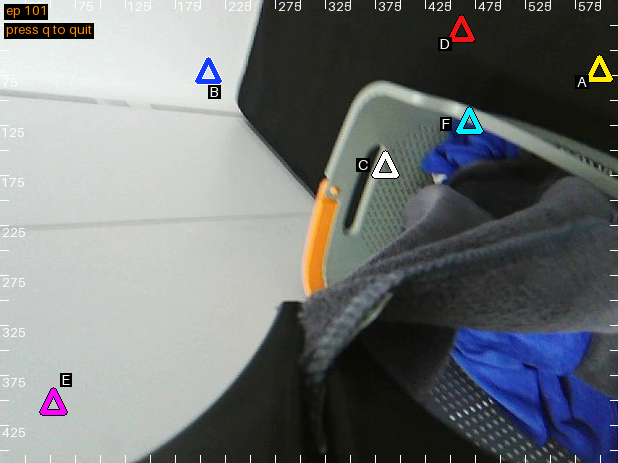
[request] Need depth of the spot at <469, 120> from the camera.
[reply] 398 mm
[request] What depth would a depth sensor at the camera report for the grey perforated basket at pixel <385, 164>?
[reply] 529 mm
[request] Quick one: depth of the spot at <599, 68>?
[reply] 466 mm
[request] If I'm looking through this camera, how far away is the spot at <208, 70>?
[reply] 1001 mm
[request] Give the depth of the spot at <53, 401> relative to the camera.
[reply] 409 mm
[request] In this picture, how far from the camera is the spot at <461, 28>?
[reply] 591 mm
